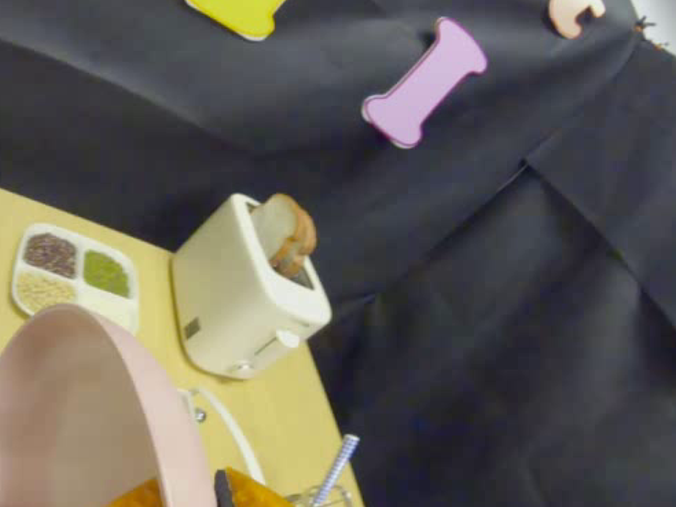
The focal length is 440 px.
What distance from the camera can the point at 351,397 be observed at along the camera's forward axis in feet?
3.594

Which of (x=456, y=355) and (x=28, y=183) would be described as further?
(x=456, y=355)

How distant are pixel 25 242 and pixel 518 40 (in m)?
1.014

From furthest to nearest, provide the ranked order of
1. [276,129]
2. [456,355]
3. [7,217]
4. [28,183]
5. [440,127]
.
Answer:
[456,355] → [440,127] → [276,129] → [28,183] → [7,217]

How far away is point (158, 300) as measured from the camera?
567 mm

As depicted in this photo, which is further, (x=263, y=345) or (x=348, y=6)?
(x=348, y=6)

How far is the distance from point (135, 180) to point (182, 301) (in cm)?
25.7

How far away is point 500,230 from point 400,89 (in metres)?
0.484

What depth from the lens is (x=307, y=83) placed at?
2.211ft

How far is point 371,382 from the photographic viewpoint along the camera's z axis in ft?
3.560

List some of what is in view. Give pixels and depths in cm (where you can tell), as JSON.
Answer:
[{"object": "cream toaster", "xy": [245, 298], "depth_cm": 48.1}, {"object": "pink plate", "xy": [72, 444]}, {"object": "small white tray", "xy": [74, 274], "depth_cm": 46.2}]

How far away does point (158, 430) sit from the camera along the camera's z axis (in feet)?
0.341

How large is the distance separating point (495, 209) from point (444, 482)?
75.0cm

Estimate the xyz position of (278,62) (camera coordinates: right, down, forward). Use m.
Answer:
(-0.069, -0.341, 0.626)

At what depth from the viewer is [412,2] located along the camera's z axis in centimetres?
64.2

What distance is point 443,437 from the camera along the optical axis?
0.929m

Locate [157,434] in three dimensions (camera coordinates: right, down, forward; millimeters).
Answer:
(-46, 56, 102)

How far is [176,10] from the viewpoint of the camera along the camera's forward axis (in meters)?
0.490
